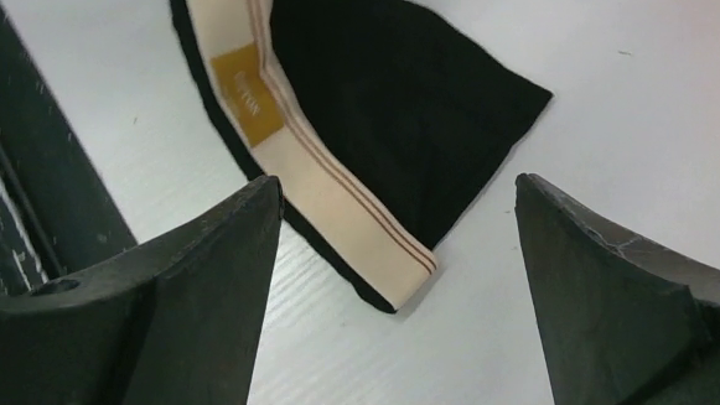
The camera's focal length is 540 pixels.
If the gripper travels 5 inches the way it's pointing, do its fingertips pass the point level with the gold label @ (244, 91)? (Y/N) Y
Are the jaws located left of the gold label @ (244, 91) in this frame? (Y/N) N
